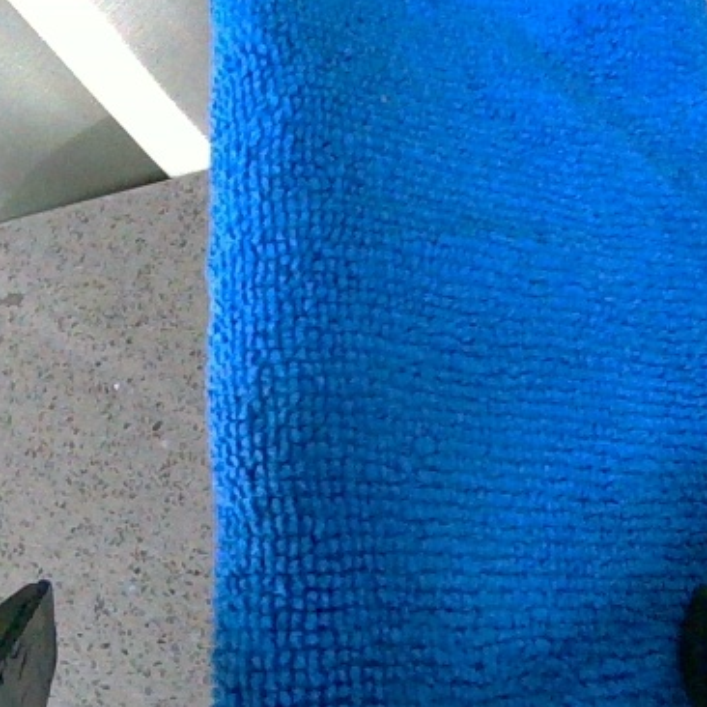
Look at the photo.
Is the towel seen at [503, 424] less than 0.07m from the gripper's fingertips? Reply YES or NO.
YES
